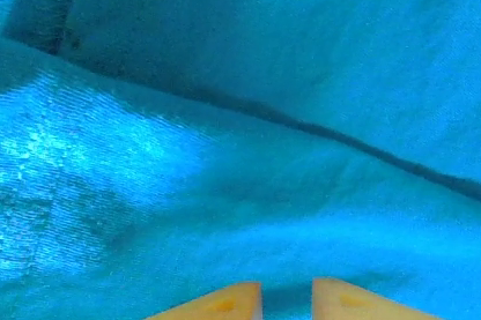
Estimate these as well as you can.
### Break down the path from the hand to the blue cloth at (276, 73) into its three gripper-frame parts. (in cm) A rough figure will do. Just the number. Positive means right and up and forward.
[0, 4, 3]

